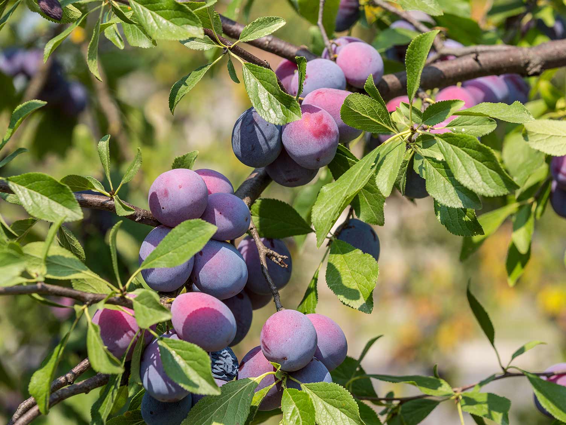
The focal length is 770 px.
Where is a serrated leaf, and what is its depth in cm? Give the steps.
Location: (475, 165)
Endpoints: (438, 134), (508, 193)
Apparent size = √((508 - 438)² + (193 - 134)²) = 92 px
Real size ≈ 5.4 cm
Depth = focal length · real size / apparent size = 770 · 5.4 / 92 = 45.2 cm
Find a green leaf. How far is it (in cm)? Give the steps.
Location: (420, 383)
Endpoints: (368, 375), (452, 391)
Apparent size = √((452 - 368)² + (391 - 375)²) = 86 px
Real size ≈ 6.6 cm
Depth = focal length · real size / apparent size = 770 · 6.6 / 86 = 59.1 cm
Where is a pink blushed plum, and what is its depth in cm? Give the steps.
Location: (203, 321)
Endpoints: (172, 302), (233, 339)
Apparent size = √((233 - 172)² + (339 - 302)²) = 71 px
Real size ≈ 4.2 cm
Depth = focal length · real size / apparent size = 770 · 4.2 / 71 = 45.5 cm
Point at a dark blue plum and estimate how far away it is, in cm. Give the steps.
Location: (256, 139)
Endpoints: (244, 111), (267, 164)
Apparent size = √((267 - 244)² + (164 - 111)²) = 58 px
Real size ≈ 4.0 cm
Depth = focal length · real size / apparent size = 770 · 4.0 / 58 = 53.1 cm
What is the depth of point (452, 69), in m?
0.68
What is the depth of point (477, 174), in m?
0.46
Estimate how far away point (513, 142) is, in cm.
70.9
